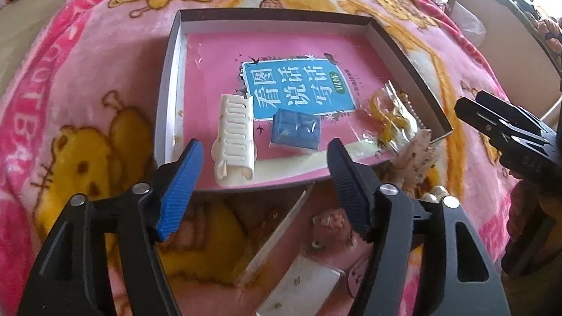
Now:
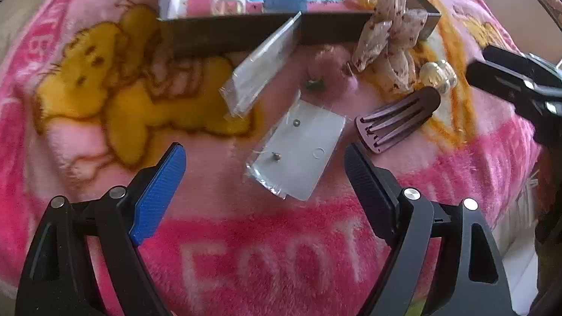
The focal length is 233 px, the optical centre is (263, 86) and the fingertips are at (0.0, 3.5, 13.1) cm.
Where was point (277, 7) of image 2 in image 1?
[287, 144]
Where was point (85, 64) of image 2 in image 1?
[79, 187]
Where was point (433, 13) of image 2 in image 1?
[444, 134]
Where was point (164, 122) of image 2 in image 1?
[175, 272]
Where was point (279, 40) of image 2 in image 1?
[290, 219]
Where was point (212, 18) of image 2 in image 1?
[220, 191]
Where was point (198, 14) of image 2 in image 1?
[197, 136]
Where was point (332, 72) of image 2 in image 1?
[335, 240]
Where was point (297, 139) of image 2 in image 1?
[296, 294]
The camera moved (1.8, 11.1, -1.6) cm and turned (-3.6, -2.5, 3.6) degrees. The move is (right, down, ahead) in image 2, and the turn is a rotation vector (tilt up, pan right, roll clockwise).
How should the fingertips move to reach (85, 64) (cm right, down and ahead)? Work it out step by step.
Same point in image 1: (79, 187)
Lens distortion: too large to triangulate
Depth ~ 17.0 cm
Right of the camera ~ -16.7 cm
Down from the camera ~ -2.1 cm
Offset = (right, down, depth) - fingertips = (-16.7, -2.1, 17.0) - (0.0, 3.5, 13.1) = (-16.7, -5.6, 3.9) cm
Is that point where the fingertips would close? no
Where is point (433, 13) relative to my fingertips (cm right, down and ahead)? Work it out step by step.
Same point in image 1: (444, 134)
Lens distortion: too large to triangulate
Depth ~ 20.2 cm
Right of the camera ~ 19.3 cm
Down from the camera ~ -8.3 cm
Offset = (right, down, depth) - fingertips = (19.3, -8.3, 20.2) - (0.0, 3.5, 13.1) = (19.3, -11.8, 7.1) cm
Is that point where the fingertips would close? no
